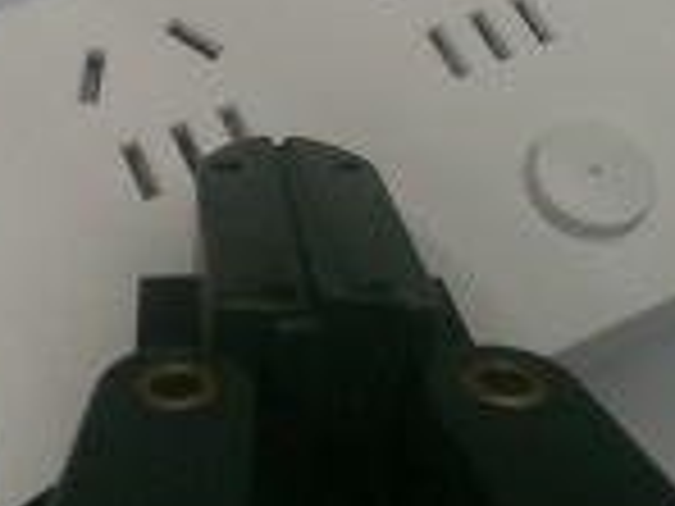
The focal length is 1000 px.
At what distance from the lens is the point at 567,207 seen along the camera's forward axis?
120mm

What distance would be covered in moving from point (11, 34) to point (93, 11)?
11mm

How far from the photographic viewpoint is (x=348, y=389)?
7.3 centimetres

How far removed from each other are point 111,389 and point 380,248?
0.023 meters

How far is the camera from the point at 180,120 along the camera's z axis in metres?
0.117

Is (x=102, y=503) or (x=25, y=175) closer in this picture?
(x=102, y=503)

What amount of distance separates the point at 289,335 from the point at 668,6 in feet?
0.287

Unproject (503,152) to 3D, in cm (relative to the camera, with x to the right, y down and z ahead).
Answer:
(1.9, -1.2, 12.3)

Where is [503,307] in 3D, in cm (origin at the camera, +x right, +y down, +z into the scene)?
(1.8, 0.6, 11.5)

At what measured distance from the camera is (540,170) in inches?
4.78

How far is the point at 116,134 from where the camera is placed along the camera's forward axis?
0.376 ft

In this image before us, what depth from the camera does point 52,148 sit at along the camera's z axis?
0.113 metres

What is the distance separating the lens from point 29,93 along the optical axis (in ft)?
0.376

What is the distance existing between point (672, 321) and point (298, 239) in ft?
0.241

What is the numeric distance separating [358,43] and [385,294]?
0.198ft

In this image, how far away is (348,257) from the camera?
0.250 feet

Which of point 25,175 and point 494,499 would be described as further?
point 25,175

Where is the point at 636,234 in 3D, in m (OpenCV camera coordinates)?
(0.034, -0.002, 0.122)

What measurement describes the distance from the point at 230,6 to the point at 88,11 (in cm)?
1.8

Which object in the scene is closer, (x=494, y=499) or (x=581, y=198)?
(x=494, y=499)

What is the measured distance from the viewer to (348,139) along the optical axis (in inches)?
4.73
